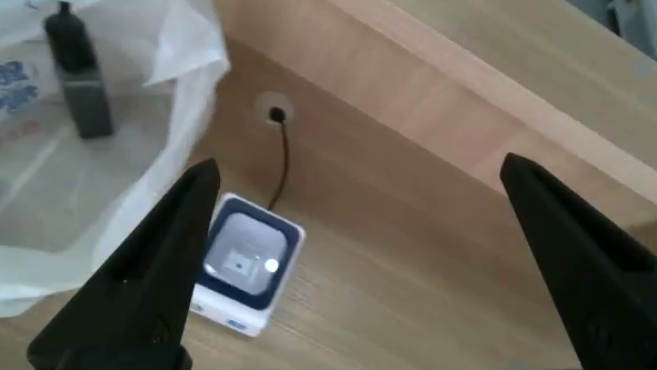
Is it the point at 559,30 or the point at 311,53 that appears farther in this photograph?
the point at 311,53

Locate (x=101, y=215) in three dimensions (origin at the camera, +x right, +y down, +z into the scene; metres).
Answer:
(-0.229, 0.030, 0.366)

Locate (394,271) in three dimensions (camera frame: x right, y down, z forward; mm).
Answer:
(82, 109, 459)

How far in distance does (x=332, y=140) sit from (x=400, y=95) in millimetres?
108

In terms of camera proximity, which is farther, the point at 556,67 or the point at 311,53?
the point at 311,53

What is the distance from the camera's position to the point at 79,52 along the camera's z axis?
312mm

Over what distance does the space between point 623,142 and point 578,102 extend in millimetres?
48

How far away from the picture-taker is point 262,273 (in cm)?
34.3

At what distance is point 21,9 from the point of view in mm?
300

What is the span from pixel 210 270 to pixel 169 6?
0.241 metres

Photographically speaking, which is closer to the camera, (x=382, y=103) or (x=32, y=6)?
(x=32, y=6)

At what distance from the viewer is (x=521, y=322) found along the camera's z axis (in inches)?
19.66

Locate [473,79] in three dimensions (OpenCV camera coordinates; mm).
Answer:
(109, -80, 274)

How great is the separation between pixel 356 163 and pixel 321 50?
0.154m

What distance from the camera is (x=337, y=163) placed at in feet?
1.595

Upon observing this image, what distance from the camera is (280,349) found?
380 mm

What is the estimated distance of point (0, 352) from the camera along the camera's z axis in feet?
0.995

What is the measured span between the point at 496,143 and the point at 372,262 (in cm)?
23.1

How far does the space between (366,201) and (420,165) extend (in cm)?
11.2

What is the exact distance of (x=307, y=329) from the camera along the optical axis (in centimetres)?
39.7

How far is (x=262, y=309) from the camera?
0.333 m
